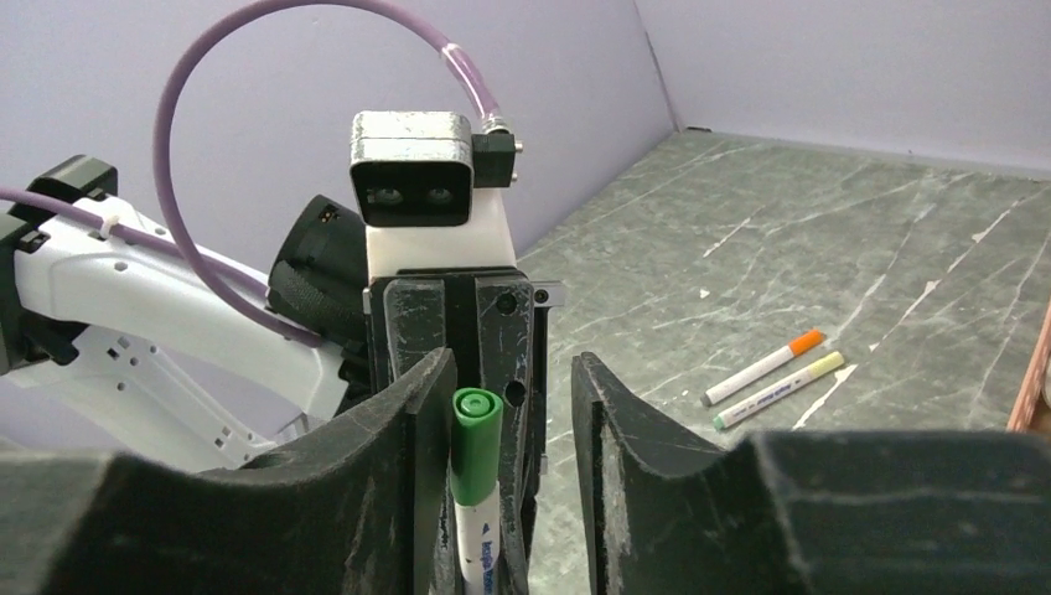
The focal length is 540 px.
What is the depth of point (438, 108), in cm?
73.6
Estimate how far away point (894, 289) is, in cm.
49.2
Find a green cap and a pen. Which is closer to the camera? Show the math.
Green cap: pixel (476, 403), depth ≈ 12.9 cm
Pen: pixel (829, 362), depth ≈ 45.9 cm
Compare the depths: 12.9 < 45.9
Answer: green cap
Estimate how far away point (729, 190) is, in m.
0.723
